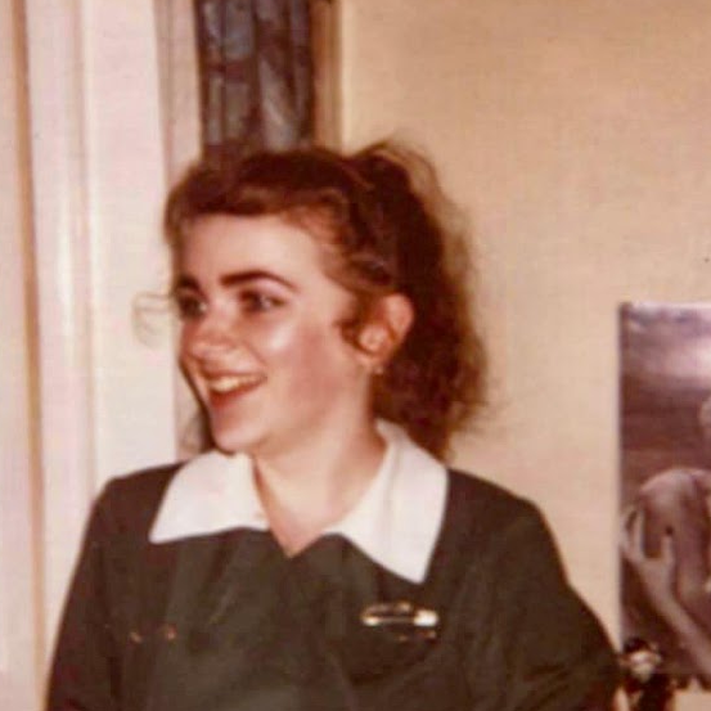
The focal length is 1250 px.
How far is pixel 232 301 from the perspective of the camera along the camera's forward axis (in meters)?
1.20

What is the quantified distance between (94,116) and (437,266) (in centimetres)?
50

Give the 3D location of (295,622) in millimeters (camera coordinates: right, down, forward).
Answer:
(-57, 254, 1178)

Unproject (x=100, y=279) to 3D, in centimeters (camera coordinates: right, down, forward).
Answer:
(-33, -10, 161)

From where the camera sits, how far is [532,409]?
82.1 inches

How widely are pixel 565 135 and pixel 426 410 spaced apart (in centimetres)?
78

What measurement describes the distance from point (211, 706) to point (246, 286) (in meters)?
0.40

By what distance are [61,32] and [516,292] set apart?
863mm

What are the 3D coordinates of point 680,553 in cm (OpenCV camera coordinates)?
(53, 32, 202)

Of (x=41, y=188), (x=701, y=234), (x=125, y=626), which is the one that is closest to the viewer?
(x=125, y=626)

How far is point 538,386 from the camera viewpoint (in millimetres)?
2083

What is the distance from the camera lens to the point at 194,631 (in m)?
1.18

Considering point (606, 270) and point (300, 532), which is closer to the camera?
point (300, 532)

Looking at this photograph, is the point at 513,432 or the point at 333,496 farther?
the point at 513,432

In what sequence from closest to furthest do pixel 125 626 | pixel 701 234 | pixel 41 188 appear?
pixel 125 626 < pixel 41 188 < pixel 701 234

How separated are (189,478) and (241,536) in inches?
3.6

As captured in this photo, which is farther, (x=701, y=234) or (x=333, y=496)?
(x=701, y=234)

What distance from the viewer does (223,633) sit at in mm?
1181

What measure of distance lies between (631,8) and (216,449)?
3.64 feet

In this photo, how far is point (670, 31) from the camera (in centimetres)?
200

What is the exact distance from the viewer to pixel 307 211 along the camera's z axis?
4.00ft

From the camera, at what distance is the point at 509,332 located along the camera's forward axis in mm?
2088

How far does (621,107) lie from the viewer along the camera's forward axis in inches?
79.9
